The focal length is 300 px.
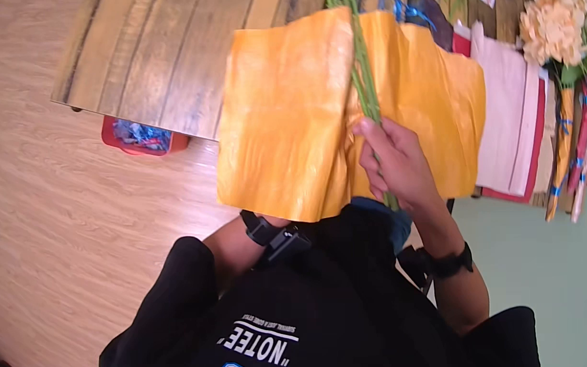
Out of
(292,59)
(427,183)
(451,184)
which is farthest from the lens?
(451,184)

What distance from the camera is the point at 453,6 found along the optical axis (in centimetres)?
40.1

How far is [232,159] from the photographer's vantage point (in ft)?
1.311

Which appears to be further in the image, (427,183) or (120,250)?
(120,250)

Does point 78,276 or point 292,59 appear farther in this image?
point 78,276

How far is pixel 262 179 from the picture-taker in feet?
1.197

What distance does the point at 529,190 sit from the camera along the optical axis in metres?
0.450

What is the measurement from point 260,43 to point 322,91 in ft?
0.419

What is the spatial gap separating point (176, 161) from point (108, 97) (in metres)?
0.763

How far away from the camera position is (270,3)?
0.382 meters

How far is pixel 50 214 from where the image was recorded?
1.083 metres

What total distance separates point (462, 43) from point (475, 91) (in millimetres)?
95

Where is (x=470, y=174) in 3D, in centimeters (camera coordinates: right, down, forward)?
(26.6, -0.7, 39.0)

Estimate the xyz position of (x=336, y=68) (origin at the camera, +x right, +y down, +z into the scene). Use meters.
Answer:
(0.050, -0.133, 0.325)

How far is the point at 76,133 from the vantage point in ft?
3.409

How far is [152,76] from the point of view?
15.06 inches

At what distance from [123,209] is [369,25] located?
1183mm

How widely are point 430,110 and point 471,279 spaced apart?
254 millimetres

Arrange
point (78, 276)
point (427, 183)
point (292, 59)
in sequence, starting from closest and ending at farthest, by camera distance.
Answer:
point (427, 183)
point (292, 59)
point (78, 276)

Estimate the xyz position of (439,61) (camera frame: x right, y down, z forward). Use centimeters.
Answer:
(22.5, -18.2, 38.7)

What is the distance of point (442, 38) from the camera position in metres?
0.396

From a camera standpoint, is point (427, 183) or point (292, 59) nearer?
point (427, 183)

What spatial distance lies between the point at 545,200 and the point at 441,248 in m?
0.364
